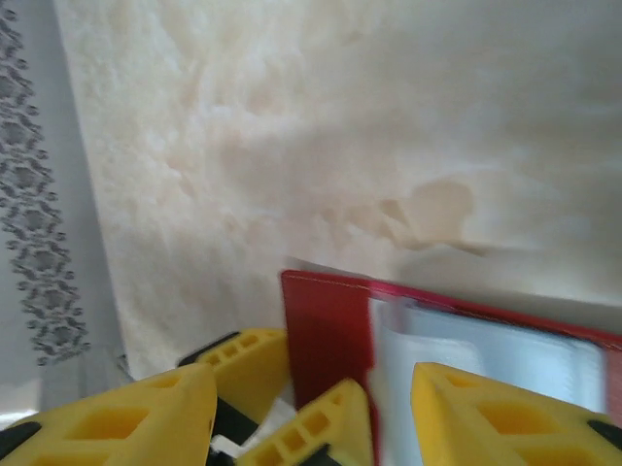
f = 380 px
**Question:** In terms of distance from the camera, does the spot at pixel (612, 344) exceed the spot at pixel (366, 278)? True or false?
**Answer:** false

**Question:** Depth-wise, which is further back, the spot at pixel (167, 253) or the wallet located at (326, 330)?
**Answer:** the spot at pixel (167, 253)

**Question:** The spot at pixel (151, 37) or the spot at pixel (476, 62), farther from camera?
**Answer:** the spot at pixel (151, 37)

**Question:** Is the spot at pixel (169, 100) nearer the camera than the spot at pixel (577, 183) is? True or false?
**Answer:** false

